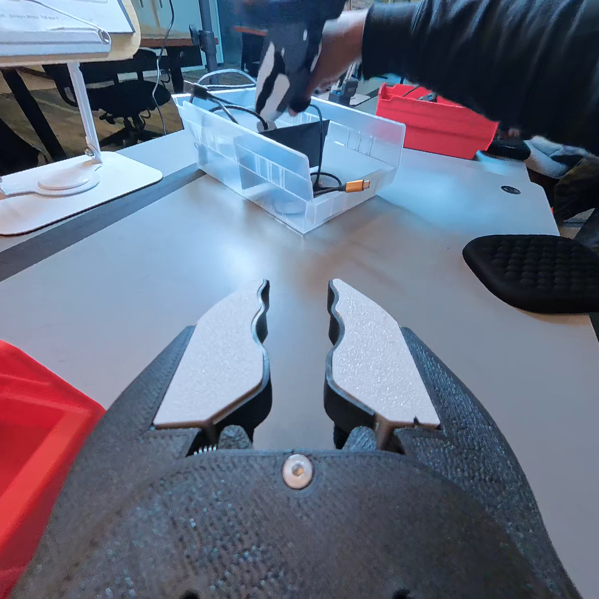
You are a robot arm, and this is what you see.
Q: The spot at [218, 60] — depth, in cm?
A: 486 cm, roughly.
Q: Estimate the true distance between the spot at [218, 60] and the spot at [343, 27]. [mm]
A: 6456 mm
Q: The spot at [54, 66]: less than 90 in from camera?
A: Yes.
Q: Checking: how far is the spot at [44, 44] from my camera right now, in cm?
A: Estimated at 27 cm.
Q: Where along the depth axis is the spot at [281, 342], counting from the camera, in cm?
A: The depth is 23 cm.
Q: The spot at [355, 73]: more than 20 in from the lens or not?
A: Yes.
